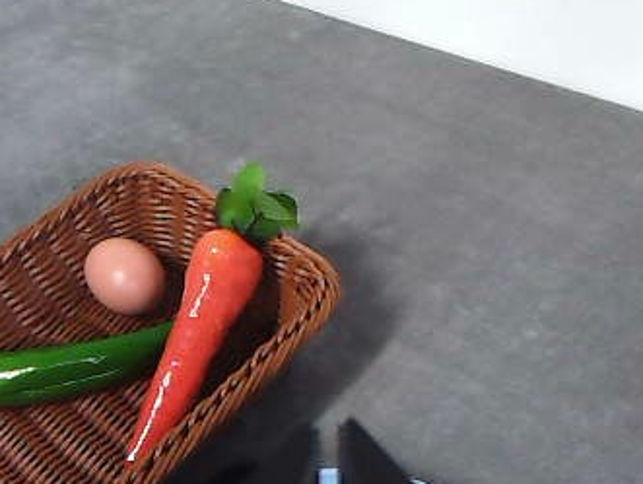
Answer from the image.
<question>Of the two, point (488, 187) and point (197, 290), which one is farther back? Answer in a sentence.</question>
<answer>For point (488, 187) versus point (197, 290), the deeper object is point (488, 187).</answer>
<question>Relative to the camera, is the pinkish-tan egg at (123, 276) nearer than point (453, 189)? Reply YES or NO.</question>
<answer>YES</answer>
<question>Where along the depth axis is the green pepper at (59, 370), counting from the camera? A rough figure will do. Answer in a sentence.</question>
<answer>The green pepper at (59, 370) has a depth from the camera of 49cm.</answer>
<question>How far is point (453, 189) away from point (20, 304)? A rough figure will do. Answer in a sentence.</question>
<answer>Point (20, 304) lies at a distance from point (453, 189) of about 30cm.</answer>
<question>Please tell me the depth of the red-orange carrot at (197, 329) as seen from the camera. A rough figure will do. Answer in a sentence.</question>
<answer>The range from the camera to the red-orange carrot at (197, 329) is 47cm.</answer>
<question>Tell me if point (434, 360) is beyond 80cm from the camera. Reply YES or NO.</question>
<answer>NO</answer>
<question>How far away from the viewer does point (286, 397) sit? A rough figure will do. Answer in a sentence.</question>
<answer>The camera sees point (286, 397) at a depth of 51cm.</answer>
